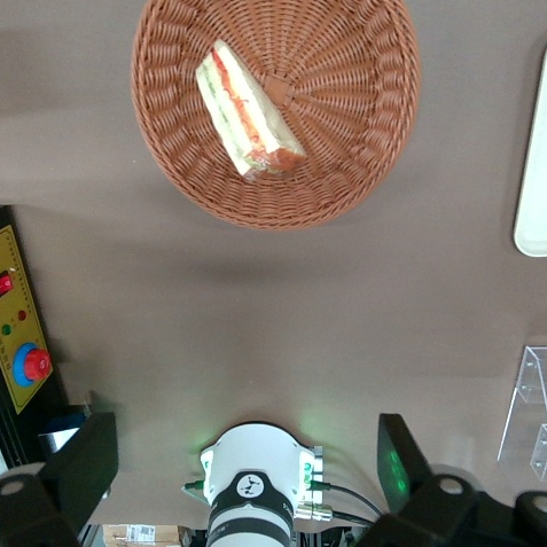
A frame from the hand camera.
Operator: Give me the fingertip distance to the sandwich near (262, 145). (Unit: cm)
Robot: 29.9 centimetres
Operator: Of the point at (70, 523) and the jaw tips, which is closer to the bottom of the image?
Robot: the point at (70, 523)
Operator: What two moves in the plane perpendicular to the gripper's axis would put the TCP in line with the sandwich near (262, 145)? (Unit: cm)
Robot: 0.7 centimetres left, then 13.1 centimetres up
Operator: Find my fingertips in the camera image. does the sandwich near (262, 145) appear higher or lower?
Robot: higher
